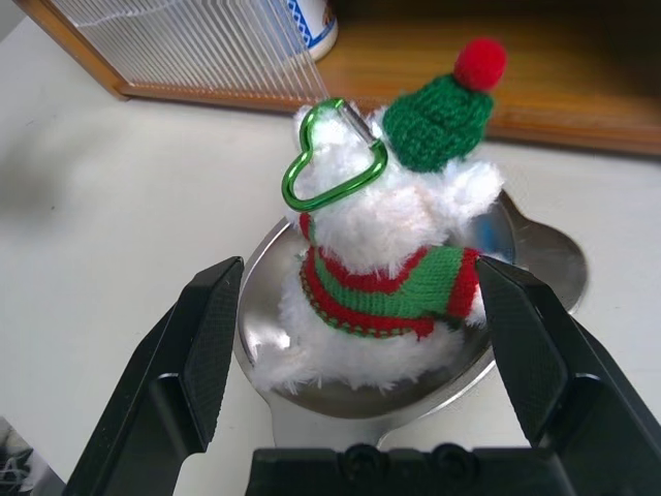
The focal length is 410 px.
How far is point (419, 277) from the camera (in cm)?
15.2
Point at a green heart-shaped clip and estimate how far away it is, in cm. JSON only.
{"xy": [349, 186], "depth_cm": 13.5}
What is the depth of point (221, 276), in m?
0.093
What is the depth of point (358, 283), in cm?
15.7
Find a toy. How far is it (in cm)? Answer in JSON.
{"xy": [379, 297], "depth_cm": 15.7}
